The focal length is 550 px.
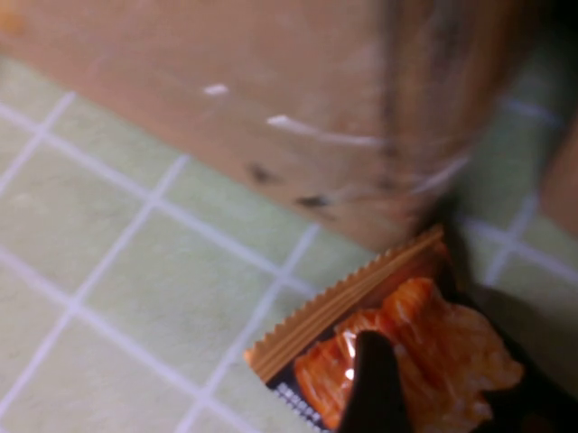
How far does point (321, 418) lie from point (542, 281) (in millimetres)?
72

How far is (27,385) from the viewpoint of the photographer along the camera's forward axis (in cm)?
16.1

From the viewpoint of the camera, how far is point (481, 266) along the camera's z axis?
154mm

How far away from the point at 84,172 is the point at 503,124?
135 mm

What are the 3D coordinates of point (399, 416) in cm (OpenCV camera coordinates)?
(1.7, 2.8, 8.2)

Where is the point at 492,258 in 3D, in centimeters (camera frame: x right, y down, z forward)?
(5.7, 0.8, 15.4)

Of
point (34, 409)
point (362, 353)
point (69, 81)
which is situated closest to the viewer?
point (362, 353)

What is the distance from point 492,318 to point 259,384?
0.216 feet

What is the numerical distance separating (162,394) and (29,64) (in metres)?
0.13

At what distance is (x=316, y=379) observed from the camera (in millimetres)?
128

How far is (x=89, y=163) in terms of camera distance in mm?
185

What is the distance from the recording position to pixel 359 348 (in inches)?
4.19

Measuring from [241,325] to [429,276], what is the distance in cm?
5.5

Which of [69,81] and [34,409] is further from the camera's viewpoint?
[69,81]

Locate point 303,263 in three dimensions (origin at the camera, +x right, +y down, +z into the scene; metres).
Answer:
(0.005, 0.010, 0.162)

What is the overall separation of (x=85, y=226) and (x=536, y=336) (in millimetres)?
137

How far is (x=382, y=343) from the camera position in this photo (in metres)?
0.11

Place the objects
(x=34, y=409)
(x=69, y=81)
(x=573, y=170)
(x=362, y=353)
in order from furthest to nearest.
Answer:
(x=69, y=81), (x=34, y=409), (x=573, y=170), (x=362, y=353)

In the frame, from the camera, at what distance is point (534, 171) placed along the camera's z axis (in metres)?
0.16

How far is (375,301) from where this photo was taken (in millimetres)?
135

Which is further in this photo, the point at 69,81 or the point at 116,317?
the point at 69,81

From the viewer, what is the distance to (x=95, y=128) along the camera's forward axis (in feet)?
0.62

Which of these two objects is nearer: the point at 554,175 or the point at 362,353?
the point at 362,353
